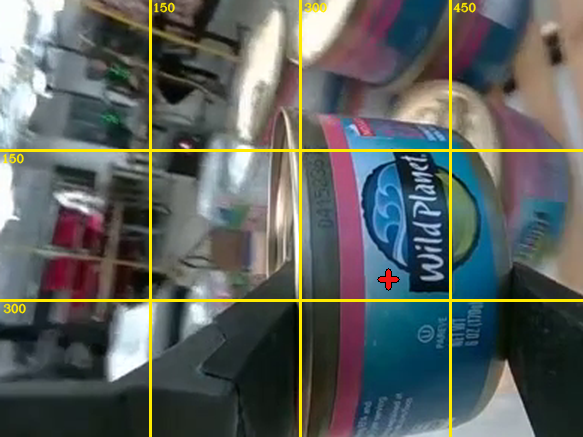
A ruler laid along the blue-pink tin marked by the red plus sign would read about 6.8 cm.
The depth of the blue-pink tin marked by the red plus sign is 8.9 cm.
